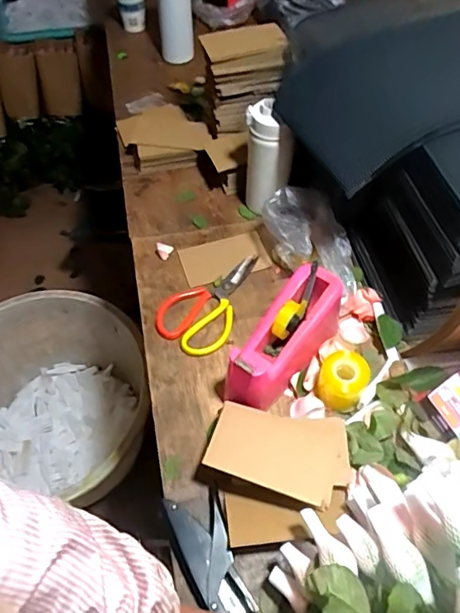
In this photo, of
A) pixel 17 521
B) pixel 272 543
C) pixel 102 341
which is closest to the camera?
pixel 17 521

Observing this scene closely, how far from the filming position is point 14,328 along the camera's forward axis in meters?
1.307

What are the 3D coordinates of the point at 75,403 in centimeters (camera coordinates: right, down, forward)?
(-42.9, 26.9, 136.7)

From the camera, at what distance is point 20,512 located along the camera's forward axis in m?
0.379

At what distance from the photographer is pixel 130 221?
0.855m

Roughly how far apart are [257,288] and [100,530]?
0.427 m

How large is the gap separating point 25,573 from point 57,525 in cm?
3.9

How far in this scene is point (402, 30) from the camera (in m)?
0.668

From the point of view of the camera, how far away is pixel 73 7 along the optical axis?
6.765 ft

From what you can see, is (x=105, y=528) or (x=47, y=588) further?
(x=105, y=528)

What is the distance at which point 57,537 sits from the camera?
39.1cm

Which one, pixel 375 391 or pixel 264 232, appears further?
pixel 264 232

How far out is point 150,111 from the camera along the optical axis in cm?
101.4

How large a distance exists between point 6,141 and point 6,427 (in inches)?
39.55

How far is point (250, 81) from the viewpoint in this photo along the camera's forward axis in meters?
0.835

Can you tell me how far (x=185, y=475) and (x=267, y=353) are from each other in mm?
190

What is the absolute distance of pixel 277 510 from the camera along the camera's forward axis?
1.853 feet

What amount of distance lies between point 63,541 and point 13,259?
5.242ft

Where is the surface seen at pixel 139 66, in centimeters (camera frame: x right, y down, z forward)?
(-20.9, -55.6, 113.9)

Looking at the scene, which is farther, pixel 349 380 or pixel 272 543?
pixel 349 380

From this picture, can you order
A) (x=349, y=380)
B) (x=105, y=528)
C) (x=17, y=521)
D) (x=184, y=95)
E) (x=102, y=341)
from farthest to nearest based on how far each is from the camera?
(x=102, y=341) → (x=184, y=95) → (x=349, y=380) → (x=105, y=528) → (x=17, y=521)

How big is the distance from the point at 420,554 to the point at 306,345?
0.285m

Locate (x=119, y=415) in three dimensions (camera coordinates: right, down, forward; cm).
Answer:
(-30.2, 29.7, 134.3)
